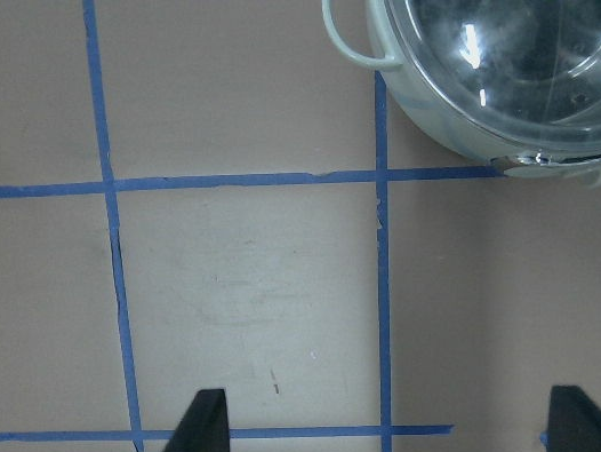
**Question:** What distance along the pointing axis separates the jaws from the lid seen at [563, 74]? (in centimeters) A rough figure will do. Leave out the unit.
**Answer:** 27

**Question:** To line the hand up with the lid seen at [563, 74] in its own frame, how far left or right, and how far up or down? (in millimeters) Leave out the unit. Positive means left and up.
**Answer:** -140, 132

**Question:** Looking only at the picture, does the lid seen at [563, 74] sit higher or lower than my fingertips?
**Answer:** higher

